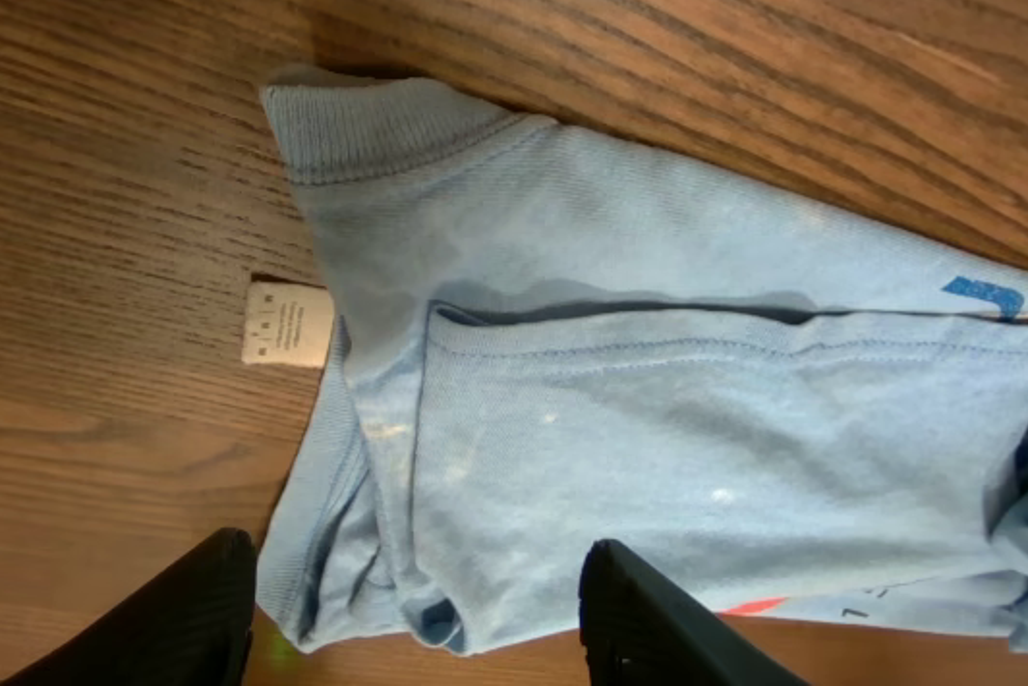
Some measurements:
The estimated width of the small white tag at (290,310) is 2.2 cm.
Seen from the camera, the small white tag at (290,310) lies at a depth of 16.5 cm.
